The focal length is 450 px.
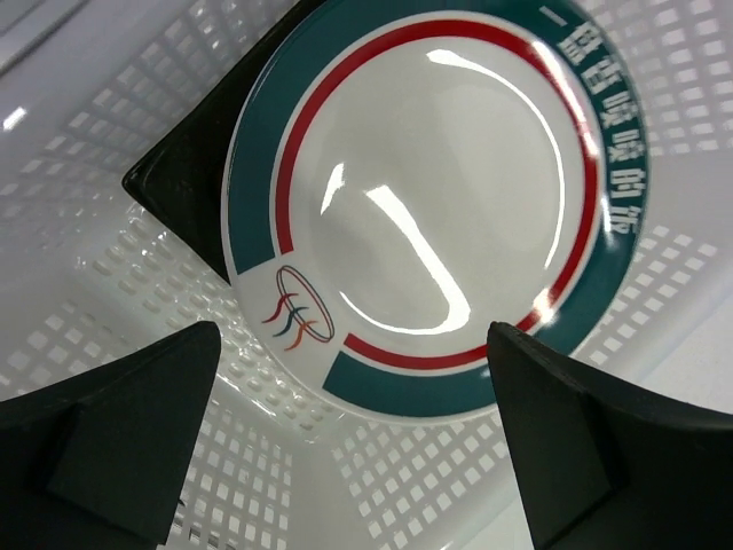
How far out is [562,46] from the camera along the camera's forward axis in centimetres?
18.5

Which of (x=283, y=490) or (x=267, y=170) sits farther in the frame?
(x=283, y=490)

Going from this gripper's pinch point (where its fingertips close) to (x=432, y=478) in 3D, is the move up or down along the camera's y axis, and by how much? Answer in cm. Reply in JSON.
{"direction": "down", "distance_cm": 9.1}

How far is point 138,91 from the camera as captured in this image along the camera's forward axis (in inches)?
5.83

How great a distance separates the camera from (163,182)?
0.196 metres

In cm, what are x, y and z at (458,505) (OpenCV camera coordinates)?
(4.6, 11.5, 22.8)

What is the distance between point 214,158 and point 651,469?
0.192 metres

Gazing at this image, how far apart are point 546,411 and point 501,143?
14.2 cm

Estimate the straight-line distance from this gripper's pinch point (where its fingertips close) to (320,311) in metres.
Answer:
0.058

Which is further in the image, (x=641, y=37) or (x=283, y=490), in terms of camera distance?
(x=283, y=490)

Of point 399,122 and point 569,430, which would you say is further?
point 399,122

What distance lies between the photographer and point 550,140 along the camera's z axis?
0.206m

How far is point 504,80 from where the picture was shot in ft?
0.641

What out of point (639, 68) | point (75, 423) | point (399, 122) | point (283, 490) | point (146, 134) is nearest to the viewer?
point (75, 423)

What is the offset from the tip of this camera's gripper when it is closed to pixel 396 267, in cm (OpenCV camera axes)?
(1.9, -2.3, 6.8)

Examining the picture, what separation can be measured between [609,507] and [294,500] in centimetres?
22.1

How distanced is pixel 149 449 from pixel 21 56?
107mm

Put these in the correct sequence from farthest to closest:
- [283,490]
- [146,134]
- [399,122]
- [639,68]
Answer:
[283,490], [639,68], [399,122], [146,134]

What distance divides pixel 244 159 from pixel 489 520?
208mm

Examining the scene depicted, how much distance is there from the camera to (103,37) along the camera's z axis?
12.2 cm

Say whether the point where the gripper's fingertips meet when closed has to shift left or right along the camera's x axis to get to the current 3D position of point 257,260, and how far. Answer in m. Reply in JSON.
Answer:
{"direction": "left", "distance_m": 0.042}

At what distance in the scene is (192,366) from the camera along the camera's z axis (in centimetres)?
12.9

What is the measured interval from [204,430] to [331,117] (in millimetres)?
175

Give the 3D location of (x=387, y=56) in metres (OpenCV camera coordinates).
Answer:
(0.007, -0.093, 0.184)

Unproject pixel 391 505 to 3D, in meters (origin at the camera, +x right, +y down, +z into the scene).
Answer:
(0.012, 0.125, 0.247)

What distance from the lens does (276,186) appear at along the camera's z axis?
18.9 centimetres

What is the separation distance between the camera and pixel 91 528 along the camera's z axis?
8.2 centimetres
